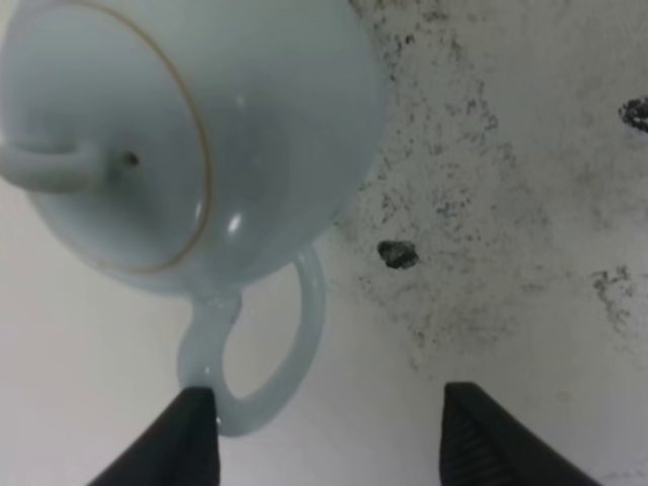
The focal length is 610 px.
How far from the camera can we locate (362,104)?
0.518ft

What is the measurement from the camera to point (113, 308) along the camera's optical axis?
247mm

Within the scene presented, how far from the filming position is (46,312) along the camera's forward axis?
0.888 feet

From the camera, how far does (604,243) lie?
0.481 ft

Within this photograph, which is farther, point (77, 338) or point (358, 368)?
point (77, 338)

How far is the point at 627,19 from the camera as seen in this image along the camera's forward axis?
127mm

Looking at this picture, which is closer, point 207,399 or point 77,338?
point 207,399

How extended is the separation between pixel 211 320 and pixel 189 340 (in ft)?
0.053

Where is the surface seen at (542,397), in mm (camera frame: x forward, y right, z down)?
(170, 59, 41)

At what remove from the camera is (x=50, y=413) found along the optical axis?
303 millimetres

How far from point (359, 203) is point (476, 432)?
85 millimetres

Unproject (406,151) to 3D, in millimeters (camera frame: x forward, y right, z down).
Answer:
(161, 20, -25)

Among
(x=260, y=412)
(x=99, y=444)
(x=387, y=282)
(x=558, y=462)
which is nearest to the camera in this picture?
(x=558, y=462)

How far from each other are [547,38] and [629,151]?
3.1 cm

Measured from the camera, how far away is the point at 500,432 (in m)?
0.096

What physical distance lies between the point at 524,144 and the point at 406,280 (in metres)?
0.051

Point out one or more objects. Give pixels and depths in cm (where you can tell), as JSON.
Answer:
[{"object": "loop handle", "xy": [305, 324], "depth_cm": 20.1}, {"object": "lid", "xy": [102, 133], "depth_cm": 10.9}, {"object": "blue porcelain teapot", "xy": [254, 122]}]

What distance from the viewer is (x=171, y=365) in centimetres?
24.3
